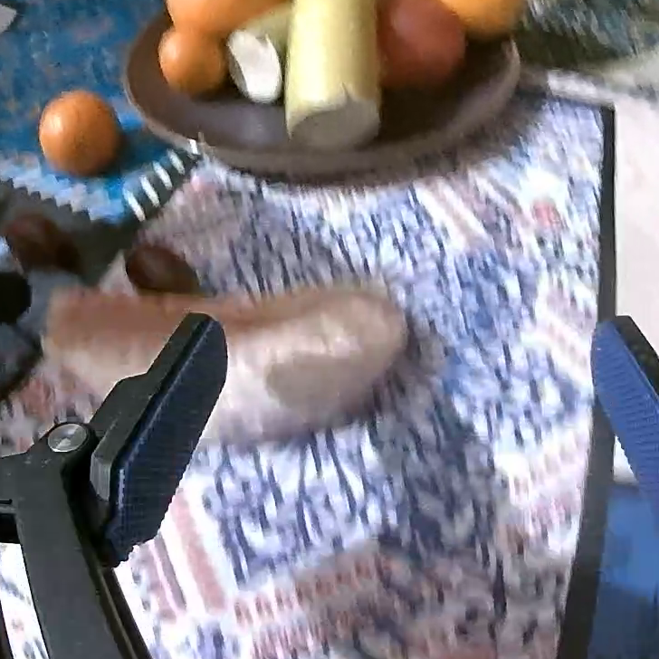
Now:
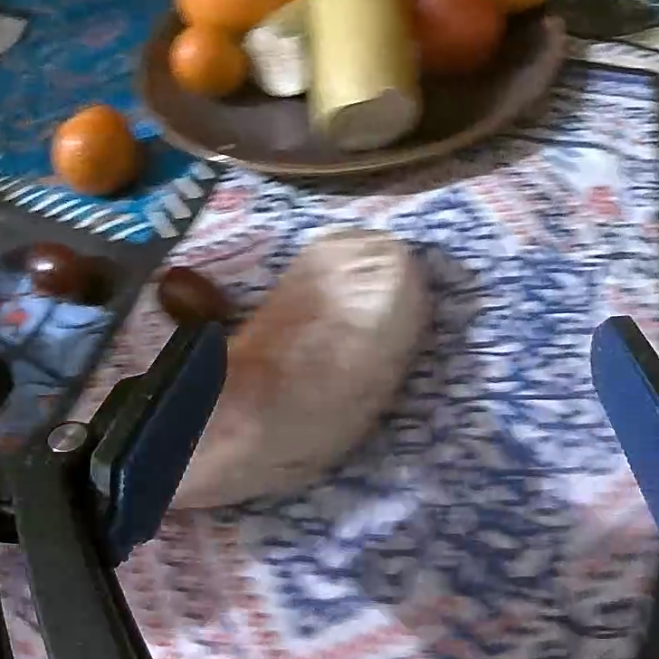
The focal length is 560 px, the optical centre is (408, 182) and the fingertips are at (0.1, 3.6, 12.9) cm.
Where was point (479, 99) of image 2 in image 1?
[438, 113]
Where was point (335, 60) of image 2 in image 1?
[308, 68]
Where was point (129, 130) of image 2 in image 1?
[111, 117]
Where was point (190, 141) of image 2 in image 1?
[168, 131]
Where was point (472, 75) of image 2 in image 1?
[434, 92]
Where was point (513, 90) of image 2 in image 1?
[471, 108]
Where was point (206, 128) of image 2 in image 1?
[184, 121]
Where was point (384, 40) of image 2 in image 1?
[355, 54]
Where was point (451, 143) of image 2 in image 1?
[410, 151]
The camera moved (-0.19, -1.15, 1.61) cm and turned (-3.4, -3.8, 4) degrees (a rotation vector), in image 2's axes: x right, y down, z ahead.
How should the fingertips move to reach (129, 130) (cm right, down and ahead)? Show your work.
Same point in image 1: (111, 117)
Lens distortion: noticeable, but triangulation still works here
Without the rotation = (111, 117) rotated by (3.4, 3.8, -4) degrees = (150, 105)
Parallax in y = 105 - 130 = -25 px
Pixels from centre = 105 - 182 = -77 px
Depth = (focal length × move down - pixels from centre × move ahead) / parallax = (560 × (-1.15) - (-77) × 1.61) / (-25) = (-644 - (-123.97)) / (-25) = -520.03 / (-25) = 20.8 cm
Right of the camera ≈ -11.4 cm
Down from the camera ≈ -2.1 cm
From the fingertips = (right, down, depth) - fingertips = (-11.4, -2.1, 20.8) - (0.1, 3.6, 12.9) = (-11.5, -5.7, 7.9) cm
Between the fingers? no
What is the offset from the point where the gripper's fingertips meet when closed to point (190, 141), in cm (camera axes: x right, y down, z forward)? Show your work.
Same point in image 1: (168, 131)
Lens distortion: noticeable, but triangulation still works here
Without the rotation = (168, 131) rotated by (3.4, 3.8, -4) degrees = (205, 114)
Parallax in y = 114 - 141 = -27 px
Pixels from centre = 114 - 182 = -68 px
Depth = (focal length × move down - pixels from centre × move ahead) / parallax = (560 × (-1.15) - (-68) × 1.61) / (-27) = (-644 - (-109.48)) / (-27) = -534.52 / (-27) = 19.8 cm
Right of the camera ≈ -8.1 cm
Down from the camera ≈ -1.5 cm
From the fingertips = (right, down, depth) - fingertips = (-8.1, -1.5, 19.8) - (0.1, 3.6, 12.9) = (-8.2, -5.1, 6.9) cm
Between the fingers? no
